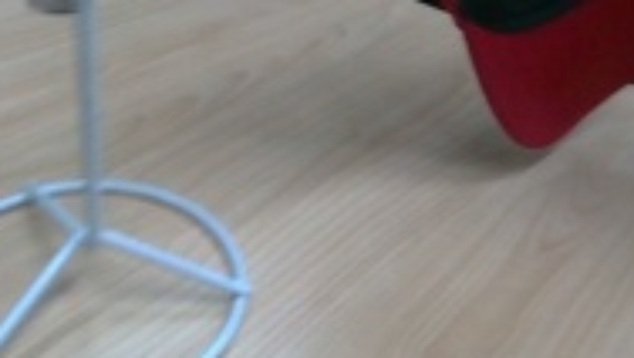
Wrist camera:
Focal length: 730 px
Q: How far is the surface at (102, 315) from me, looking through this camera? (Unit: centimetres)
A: around 29.6 centimetres
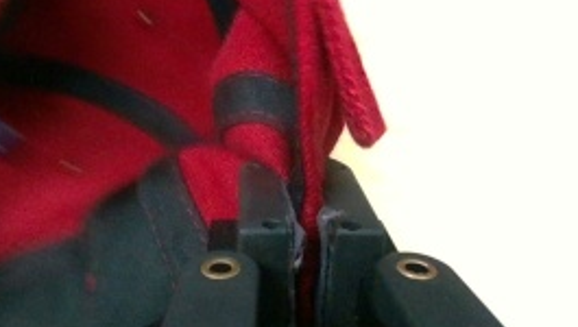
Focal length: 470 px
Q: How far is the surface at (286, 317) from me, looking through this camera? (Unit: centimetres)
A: around 8.2 centimetres
